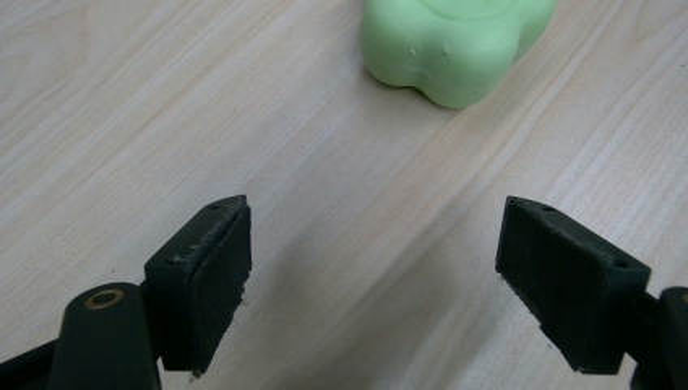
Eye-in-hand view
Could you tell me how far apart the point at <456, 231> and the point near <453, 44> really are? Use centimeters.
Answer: Around 6.2 cm, point to point.
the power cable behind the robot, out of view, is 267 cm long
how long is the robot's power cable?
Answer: 267 cm
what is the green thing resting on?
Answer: a pale wooden surface
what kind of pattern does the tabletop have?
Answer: light wood grain
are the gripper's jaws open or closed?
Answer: open
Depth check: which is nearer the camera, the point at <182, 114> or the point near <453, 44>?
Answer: The point near <453, 44> is in front.
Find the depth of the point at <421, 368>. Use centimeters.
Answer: It's about 11.5 cm away.
